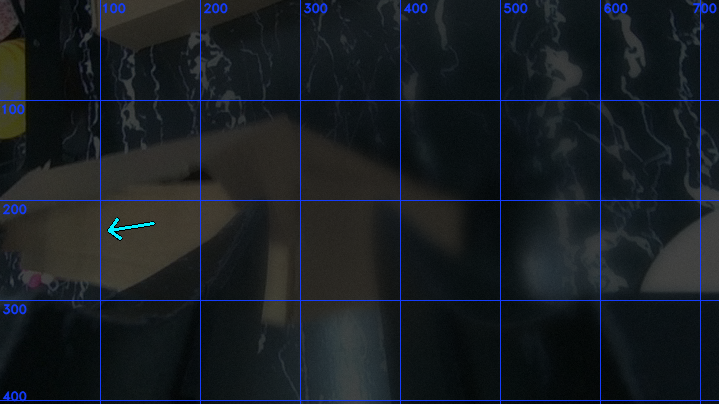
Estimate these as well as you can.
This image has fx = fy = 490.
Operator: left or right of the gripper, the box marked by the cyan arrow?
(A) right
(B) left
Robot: (B)
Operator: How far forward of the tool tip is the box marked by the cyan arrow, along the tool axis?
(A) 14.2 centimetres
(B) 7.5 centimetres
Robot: (B)
